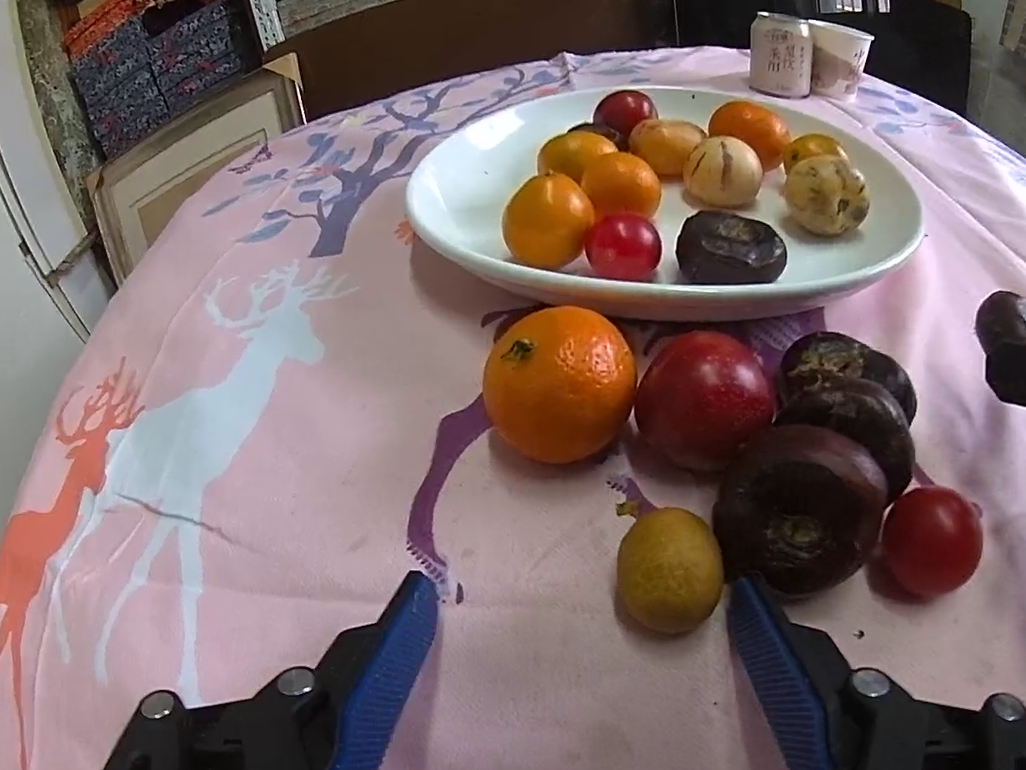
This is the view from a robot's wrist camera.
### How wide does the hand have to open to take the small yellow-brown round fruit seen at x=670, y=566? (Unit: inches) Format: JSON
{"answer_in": 1}

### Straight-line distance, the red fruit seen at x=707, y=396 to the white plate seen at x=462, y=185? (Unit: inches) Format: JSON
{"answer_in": 8}

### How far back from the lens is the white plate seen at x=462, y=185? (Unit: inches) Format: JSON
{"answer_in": 10}

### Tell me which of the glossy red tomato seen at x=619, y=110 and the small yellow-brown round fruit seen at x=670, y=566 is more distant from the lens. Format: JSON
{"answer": "glossy red tomato"}

